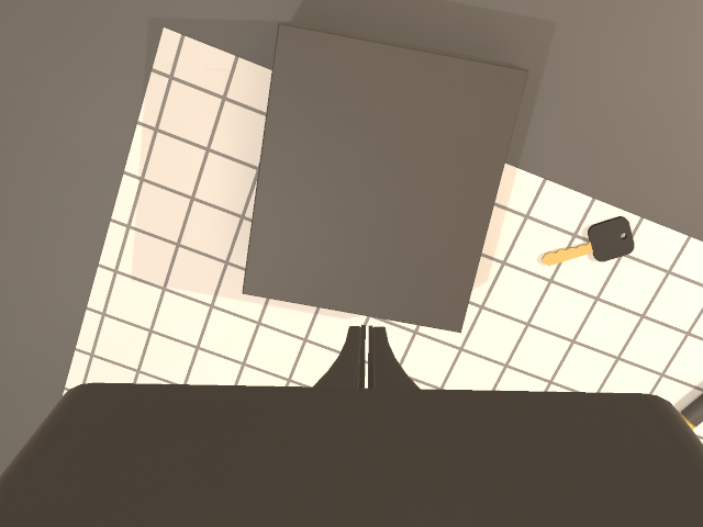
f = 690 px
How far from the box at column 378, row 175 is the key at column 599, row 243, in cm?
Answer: 16.1 cm
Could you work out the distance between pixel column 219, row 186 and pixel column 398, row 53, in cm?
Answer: 15.0 cm
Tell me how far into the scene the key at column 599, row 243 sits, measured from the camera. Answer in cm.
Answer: 44.8 cm
